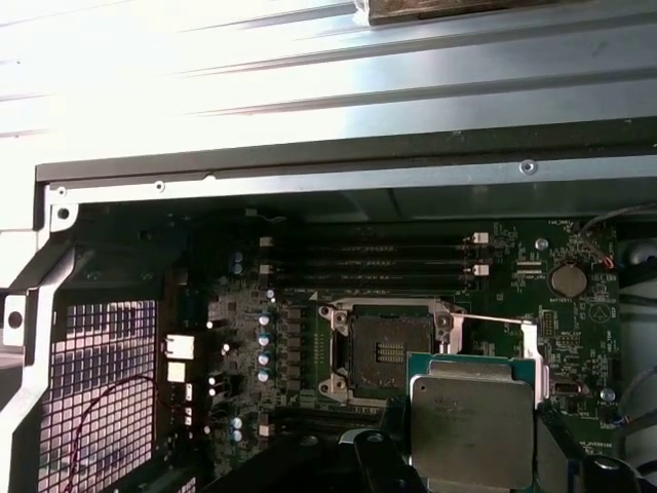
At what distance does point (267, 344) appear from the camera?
29.4 cm

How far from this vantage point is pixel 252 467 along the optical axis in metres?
0.103

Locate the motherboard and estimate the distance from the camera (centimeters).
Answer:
[278,340], 29.3 centimeters

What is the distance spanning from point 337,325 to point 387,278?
0.048 metres

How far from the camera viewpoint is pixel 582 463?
0.105m

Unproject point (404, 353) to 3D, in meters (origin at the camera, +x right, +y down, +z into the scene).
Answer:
(0.053, 0.070, 0.282)

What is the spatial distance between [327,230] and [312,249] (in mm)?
17

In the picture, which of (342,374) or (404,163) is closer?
(404,163)

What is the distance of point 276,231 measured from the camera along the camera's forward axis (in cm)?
29.4

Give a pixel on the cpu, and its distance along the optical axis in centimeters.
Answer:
[471, 425], 14.3 centimeters

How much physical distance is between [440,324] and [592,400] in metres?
0.110

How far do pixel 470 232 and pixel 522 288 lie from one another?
5.1 cm

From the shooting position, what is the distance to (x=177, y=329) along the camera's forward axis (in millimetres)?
294

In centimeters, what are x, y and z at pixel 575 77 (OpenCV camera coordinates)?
(16.8, -12.0, 27.5)

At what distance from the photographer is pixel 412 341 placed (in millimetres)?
282

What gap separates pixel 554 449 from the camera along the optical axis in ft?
0.391

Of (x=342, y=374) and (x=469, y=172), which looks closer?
(x=469, y=172)

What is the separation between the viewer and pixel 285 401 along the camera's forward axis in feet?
0.956
